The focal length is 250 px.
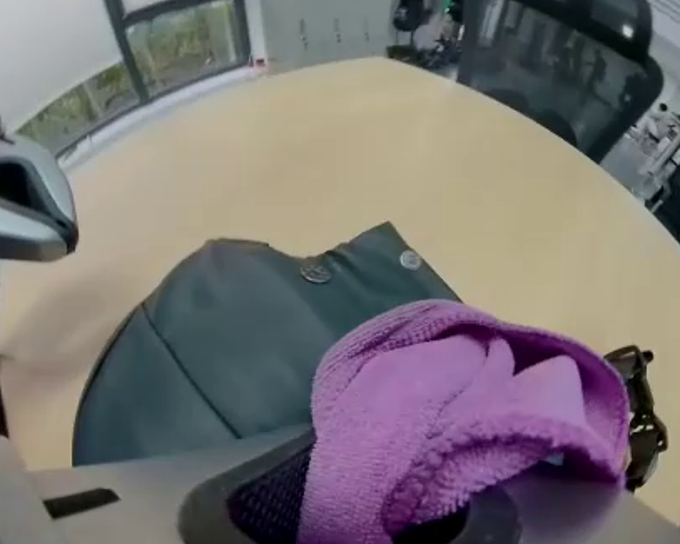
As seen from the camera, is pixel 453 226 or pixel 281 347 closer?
pixel 281 347

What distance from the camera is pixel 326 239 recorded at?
22.6 centimetres

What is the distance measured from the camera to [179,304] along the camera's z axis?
12.4 cm

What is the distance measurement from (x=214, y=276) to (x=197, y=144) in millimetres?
311

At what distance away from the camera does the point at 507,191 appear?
11.17 inches

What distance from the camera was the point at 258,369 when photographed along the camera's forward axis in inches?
4.28

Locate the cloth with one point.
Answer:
[463, 402]

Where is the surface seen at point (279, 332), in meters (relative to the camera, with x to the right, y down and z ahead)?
(-0.030, 0.030, 0.121)

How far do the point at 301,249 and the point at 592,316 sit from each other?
29.6 centimetres

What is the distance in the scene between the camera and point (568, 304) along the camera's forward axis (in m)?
0.191

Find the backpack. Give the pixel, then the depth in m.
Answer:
(246,336), 0.118 m

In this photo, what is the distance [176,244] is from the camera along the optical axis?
227mm

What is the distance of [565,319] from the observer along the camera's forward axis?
0.182 meters

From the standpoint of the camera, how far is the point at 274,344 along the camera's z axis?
0.382ft

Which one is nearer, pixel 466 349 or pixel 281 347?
pixel 466 349

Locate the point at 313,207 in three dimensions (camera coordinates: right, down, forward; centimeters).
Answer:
(-2.7, -6.4, 25.1)

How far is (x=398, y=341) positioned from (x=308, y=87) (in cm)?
55.2

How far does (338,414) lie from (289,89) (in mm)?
575

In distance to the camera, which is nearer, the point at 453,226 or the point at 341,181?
the point at 453,226
